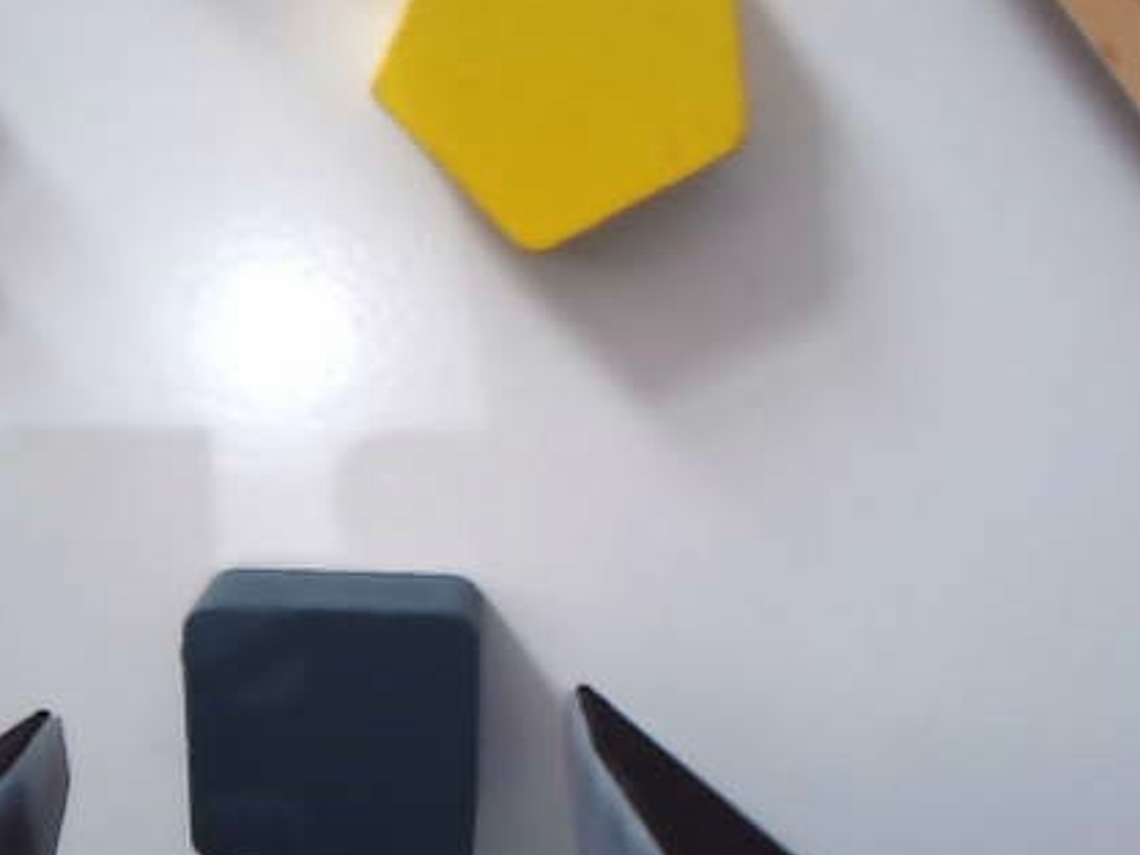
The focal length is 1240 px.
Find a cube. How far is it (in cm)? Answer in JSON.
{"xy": [330, 713], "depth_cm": 13.5}
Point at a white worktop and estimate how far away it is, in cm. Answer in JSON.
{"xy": [280, 319], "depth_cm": 13.7}
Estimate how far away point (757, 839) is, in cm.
10.3
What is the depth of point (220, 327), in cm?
13.8
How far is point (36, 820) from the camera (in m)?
0.13
